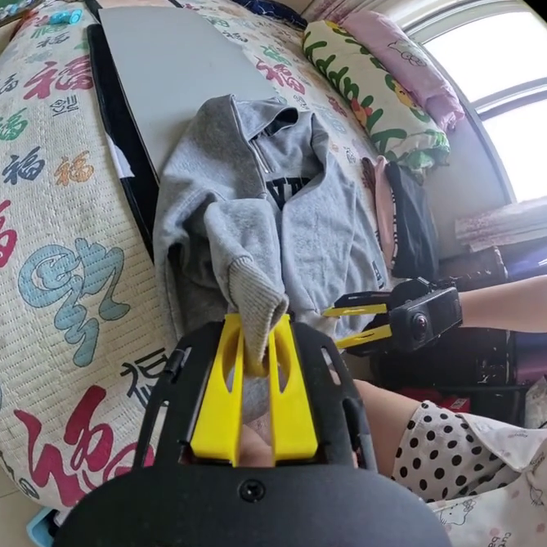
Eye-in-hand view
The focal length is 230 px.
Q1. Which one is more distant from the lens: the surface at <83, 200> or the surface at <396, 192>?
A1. surface at <396, 192>

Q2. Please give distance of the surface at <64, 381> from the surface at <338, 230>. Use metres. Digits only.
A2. 0.709

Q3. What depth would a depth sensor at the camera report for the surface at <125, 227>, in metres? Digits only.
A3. 0.351

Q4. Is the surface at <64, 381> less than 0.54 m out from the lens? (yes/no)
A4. Yes

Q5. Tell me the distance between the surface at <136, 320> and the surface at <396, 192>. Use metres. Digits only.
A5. 1.002

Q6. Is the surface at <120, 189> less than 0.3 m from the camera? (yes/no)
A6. No

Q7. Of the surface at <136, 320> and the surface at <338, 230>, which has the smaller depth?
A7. surface at <136, 320>

